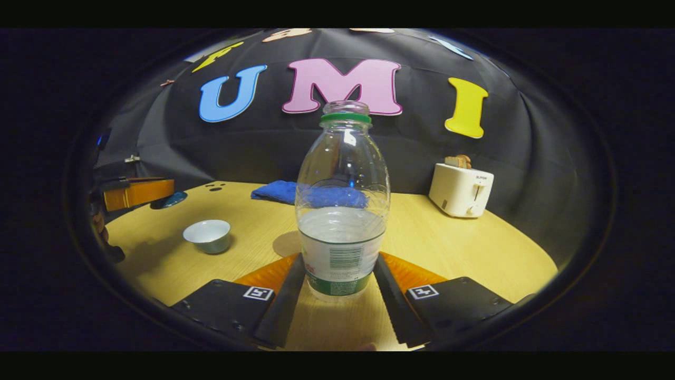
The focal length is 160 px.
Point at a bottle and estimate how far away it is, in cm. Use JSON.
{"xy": [343, 193], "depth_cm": 9.0}
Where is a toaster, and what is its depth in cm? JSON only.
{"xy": [460, 185], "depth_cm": 35.2}
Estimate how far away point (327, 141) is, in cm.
9.2
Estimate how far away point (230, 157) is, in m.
0.55
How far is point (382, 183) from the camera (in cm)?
9.8
